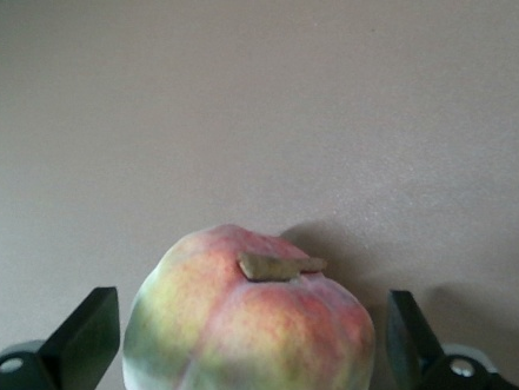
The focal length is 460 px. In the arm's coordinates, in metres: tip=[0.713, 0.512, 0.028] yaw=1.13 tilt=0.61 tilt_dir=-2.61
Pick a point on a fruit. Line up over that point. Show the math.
Fruit: pixel (223, 343)
Going straight down, the gripper lands at: (257, 299)
Error right in the image ≈ 0.015 m, ignoring height (the point only appears left of the landing spot because of the viewpoint)
Error up in the image ≈ -0.005 m
Image right, in the arm's axes = (cos(yaw), sin(yaw)) = (cos(1.13), sin(1.13)) = (0.427, 0.904)
Image up, in the arm's axes = (-sin(yaw), cos(yaw)) = (-0.904, 0.427)
Move = error right × image right + error up × image up = 0.015 × (0.427, 0.904) + (-0.005) × (-0.904, 0.427) = (0.011, 0.011) m
Target = tip + move = (0.713, 0.512) + (0.011, 0.011) = (0.724, 0.523) m
Length of the move = √(0.011² + 0.011²) = 0.016 m
Already lined up (within 0.02 m)? 0.016 < 0.02, so yes
